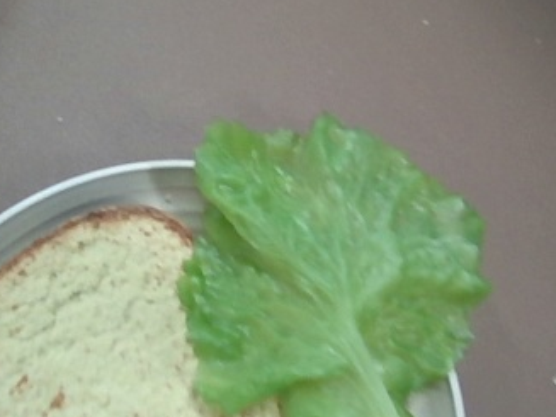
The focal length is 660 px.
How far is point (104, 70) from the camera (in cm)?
29.1
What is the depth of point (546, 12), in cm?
36.3
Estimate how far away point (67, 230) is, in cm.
23.6
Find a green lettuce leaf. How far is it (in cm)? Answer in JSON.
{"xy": [330, 288], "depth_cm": 23.0}
